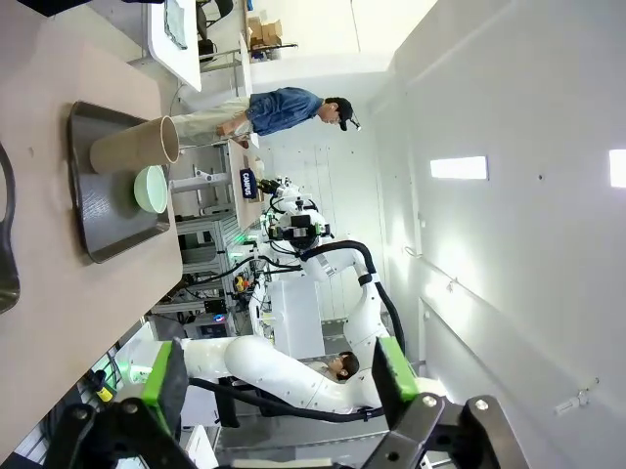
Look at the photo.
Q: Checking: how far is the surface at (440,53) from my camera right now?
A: Roughly 270.5cm.
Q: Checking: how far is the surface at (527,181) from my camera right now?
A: Roughly 193.7cm.
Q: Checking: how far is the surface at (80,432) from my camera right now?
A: Roughly 7.7cm.
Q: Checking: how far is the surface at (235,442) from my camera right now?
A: Roughly 352.3cm.
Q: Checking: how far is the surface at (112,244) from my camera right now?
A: Roughly 62.4cm.
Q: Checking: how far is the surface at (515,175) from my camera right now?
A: Roughly 205.3cm.
